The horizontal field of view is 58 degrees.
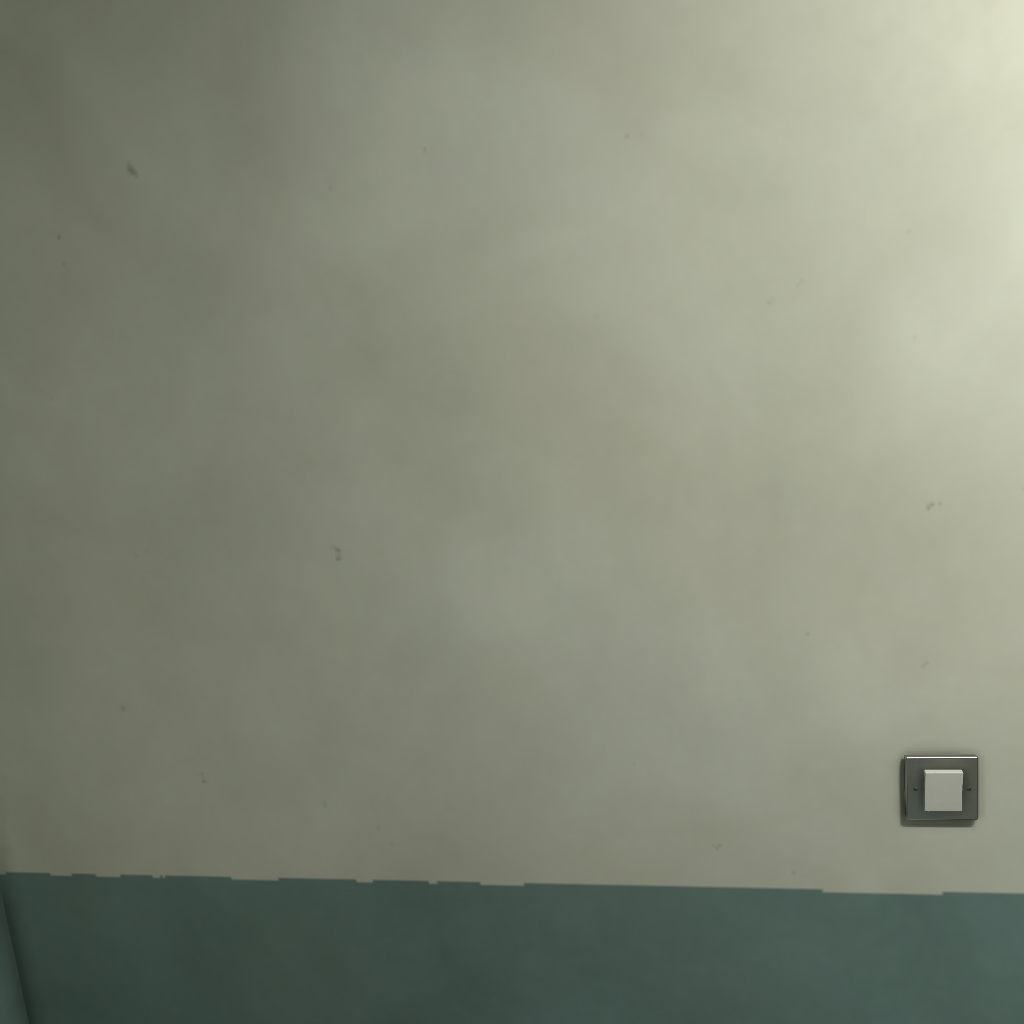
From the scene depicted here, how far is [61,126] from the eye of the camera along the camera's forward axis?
3.930 ft

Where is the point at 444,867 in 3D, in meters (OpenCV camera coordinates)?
(-0.096, 0.507, 1.306)

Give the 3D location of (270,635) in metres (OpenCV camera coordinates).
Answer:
(-0.339, 0.173, 1.286)

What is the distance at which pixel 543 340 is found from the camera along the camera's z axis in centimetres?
113.8

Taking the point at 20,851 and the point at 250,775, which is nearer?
the point at 250,775

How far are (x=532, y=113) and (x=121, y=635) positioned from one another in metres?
0.912

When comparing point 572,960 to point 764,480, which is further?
point 572,960

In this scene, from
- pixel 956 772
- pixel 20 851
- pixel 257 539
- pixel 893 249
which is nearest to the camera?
pixel 893 249

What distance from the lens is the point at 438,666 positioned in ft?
4.095

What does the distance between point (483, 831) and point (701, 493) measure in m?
0.564

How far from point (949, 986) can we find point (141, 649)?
1.196 meters

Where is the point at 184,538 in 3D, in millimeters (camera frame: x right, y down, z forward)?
(-458, 37, 1281)

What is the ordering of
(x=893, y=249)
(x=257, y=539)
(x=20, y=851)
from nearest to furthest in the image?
1. (x=893, y=249)
2. (x=257, y=539)
3. (x=20, y=851)

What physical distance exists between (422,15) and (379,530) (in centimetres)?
63.4

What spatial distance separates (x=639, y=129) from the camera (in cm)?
107.1

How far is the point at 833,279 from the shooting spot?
3.491 feet

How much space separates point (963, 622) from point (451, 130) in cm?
86.0

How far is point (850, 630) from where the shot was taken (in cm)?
113.8

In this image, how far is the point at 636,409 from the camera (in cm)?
113.4

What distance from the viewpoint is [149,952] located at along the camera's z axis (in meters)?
1.430

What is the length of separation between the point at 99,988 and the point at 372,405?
105.2cm

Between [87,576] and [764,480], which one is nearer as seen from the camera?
[764,480]

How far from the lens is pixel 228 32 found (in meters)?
1.135
